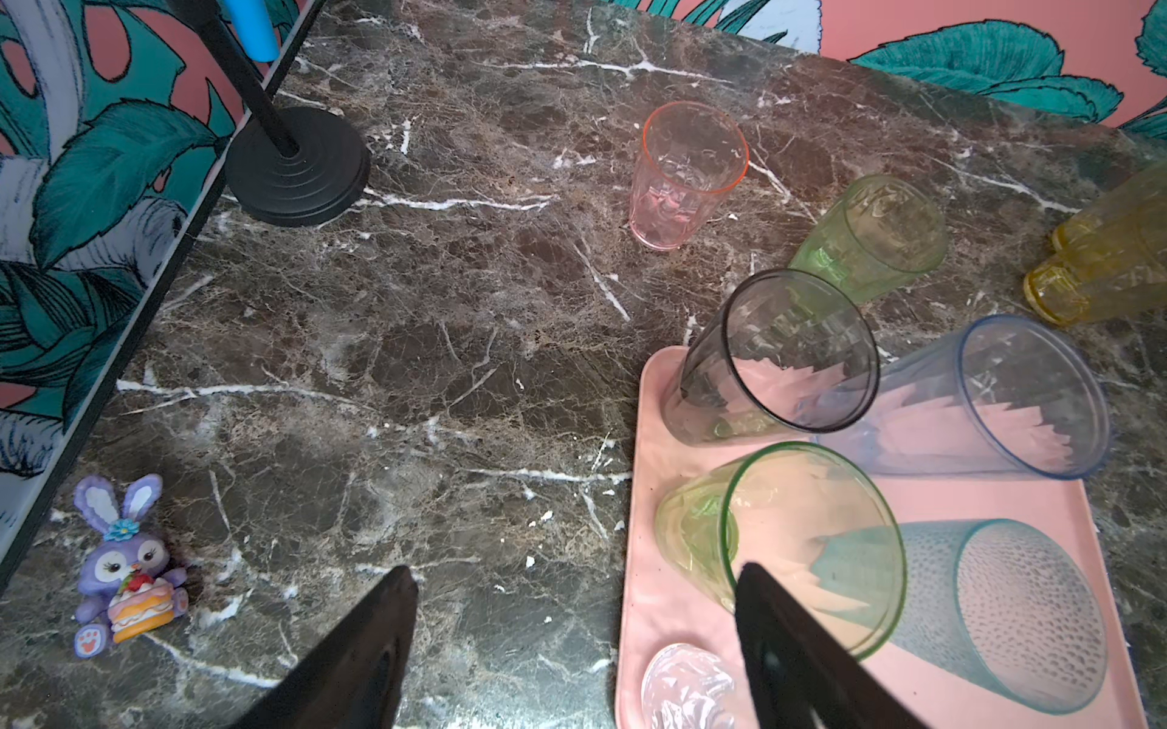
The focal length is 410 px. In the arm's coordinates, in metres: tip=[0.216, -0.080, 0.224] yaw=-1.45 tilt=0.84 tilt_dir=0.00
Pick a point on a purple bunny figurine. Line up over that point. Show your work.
Purple bunny figurine: at (131, 603)
Spot straight below the gripper: (527, 542)
Gap right in the picture ≈ -0.221 m
Gap up in the picture ≈ -0.027 m
Picture right, in the arm's axes = (cos(yaw), sin(yaw)) = (cos(-1.45), sin(-1.45)) = (0.121, -0.993)
Picture up, in the arm's axes = (-sin(yaw), cos(yaw)) = (0.993, 0.121)
Move = gap right × picture right + gap up × picture up = -0.221 × (0.121, -0.993) + (-0.027) × (0.993, 0.121) = (-0.054, 0.216) m
Target = tip + move = (0.216, -0.080) + (-0.054, 0.216) = (0.162, 0.136) m
Distance to move = √((-0.054)² + 0.216²) = 0.223 m
Already lined up (within 0.02 m)? 0.223 ≥ 0.02, so no
